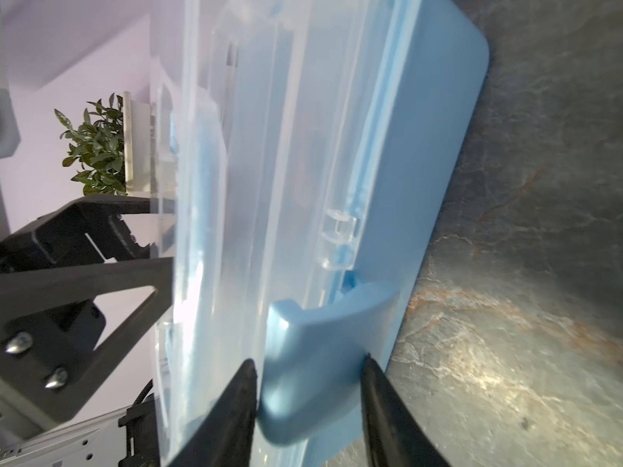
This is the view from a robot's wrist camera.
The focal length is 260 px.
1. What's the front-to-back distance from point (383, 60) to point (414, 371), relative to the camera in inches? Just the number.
3.1
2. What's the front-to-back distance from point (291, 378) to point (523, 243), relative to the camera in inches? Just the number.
1.4
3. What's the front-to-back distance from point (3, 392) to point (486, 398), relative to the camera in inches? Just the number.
1.5
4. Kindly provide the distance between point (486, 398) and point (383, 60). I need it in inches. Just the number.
5.7
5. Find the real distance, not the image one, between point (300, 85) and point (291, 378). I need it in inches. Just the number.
3.1
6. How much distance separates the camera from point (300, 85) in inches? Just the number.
3.0
